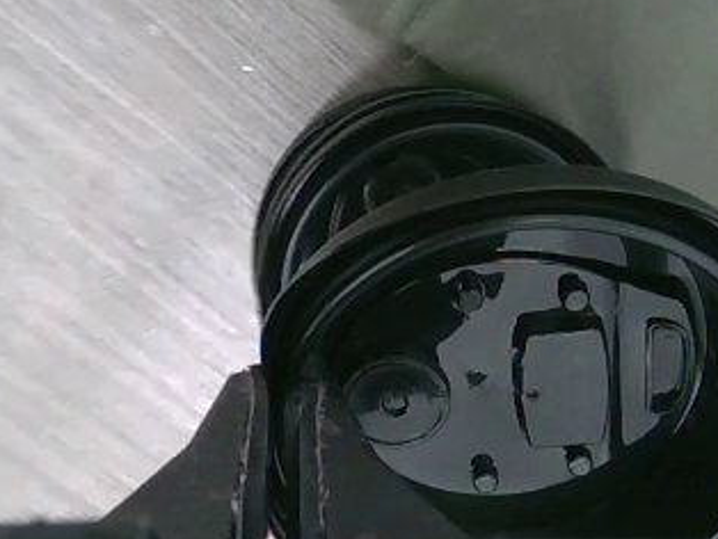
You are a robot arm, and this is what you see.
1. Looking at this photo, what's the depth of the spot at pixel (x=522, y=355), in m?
0.147 meters, roughly.
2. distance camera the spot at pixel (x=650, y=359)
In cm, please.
Maybe 15.2 centimeters.
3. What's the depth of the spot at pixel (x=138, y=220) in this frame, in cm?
It's roughly 27.9 centimeters from the lens.
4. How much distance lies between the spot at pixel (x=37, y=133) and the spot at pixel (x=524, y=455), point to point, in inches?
Roughly 7.3 inches in a straight line.
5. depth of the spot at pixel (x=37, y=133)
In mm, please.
Looks like 270 millimeters.
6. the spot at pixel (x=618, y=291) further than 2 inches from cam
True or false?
True
